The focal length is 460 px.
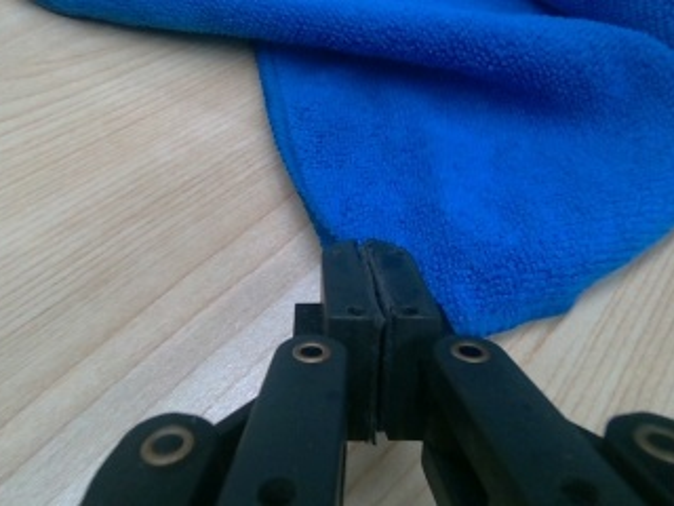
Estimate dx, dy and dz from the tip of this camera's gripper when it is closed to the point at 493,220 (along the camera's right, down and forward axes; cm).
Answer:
(3.1, -1.4, -0.6)

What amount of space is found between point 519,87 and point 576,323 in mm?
69

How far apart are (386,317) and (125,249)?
80 mm

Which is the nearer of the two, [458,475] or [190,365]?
[458,475]

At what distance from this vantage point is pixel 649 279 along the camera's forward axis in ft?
0.414

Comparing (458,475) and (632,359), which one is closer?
(458,475)

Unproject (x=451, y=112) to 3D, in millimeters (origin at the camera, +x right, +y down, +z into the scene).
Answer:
(34, -42, 138)

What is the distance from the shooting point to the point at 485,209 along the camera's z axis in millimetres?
110

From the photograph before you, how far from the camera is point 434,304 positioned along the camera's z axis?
0.260 feet

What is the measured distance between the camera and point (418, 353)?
0.077 meters

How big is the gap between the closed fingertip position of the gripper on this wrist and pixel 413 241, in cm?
1.8

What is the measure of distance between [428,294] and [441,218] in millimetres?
31

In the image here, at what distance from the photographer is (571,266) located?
3.96 inches

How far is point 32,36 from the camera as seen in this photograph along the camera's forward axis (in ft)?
0.519

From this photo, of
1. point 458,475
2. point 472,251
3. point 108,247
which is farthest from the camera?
point 108,247

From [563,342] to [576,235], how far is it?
0.029 meters

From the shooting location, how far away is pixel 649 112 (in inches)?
5.17

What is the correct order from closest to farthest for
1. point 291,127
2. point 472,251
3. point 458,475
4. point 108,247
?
1. point 458,475
2. point 472,251
3. point 108,247
4. point 291,127

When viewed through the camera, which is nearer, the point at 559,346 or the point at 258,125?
the point at 559,346

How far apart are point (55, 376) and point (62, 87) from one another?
0.324 ft

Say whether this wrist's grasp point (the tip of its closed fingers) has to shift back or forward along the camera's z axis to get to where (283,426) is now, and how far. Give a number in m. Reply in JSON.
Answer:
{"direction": "back", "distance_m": 0.056}

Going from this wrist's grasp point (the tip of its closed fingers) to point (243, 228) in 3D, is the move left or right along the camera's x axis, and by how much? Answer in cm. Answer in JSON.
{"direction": "left", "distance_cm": 3.1}

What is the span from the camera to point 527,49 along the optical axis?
0.130 meters

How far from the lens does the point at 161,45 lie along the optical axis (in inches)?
6.29

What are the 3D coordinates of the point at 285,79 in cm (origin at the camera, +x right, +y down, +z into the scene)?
(-1.8, -5.8, 15.2)

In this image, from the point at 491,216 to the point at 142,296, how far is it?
0.089 m

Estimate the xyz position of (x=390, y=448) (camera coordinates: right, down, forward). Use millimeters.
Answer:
(11, 41, 97)
